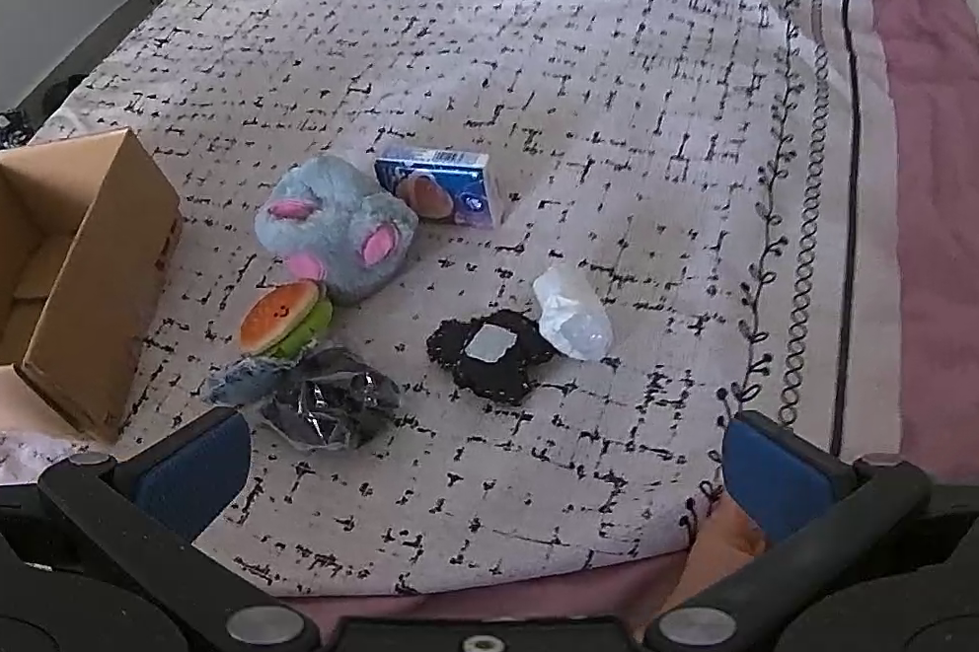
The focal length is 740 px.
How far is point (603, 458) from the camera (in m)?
0.35
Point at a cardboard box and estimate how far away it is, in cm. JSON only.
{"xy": [42, 224], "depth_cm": 52.8}
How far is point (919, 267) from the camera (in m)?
0.39
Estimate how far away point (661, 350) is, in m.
0.39
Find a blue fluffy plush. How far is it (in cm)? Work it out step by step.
Location: (327, 220)
Opposite edges: (297, 277), (376, 182)
Size in pixels = √((376 - 297)² + (277 - 182)²) = 124 px
Real size ≈ 7.3 cm
Distance from the camera = focal length · real size / size in pixels = 740 · 7.3 / 124 = 43.6 cm
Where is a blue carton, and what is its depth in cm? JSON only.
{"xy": [442, 184], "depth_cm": 44.1}
